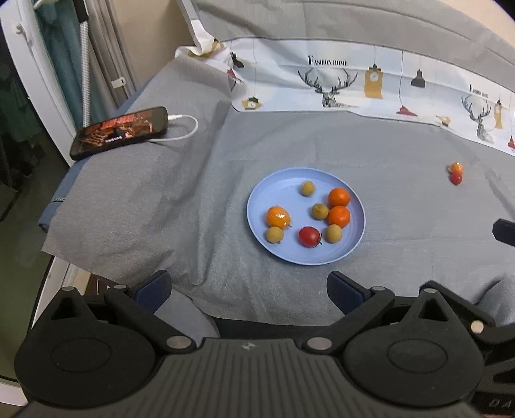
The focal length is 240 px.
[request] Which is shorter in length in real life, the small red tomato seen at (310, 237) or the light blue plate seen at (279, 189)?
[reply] The small red tomato.
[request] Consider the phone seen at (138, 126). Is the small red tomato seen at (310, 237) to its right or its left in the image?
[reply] Right.
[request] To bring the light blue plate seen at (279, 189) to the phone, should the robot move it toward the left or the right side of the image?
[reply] Left.
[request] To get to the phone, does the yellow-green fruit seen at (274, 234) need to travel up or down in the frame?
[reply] Up.
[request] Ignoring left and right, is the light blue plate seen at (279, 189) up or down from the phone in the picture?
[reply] Down.
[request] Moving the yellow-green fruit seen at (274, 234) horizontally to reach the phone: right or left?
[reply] Left.
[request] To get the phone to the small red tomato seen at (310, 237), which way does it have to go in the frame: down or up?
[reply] Down.
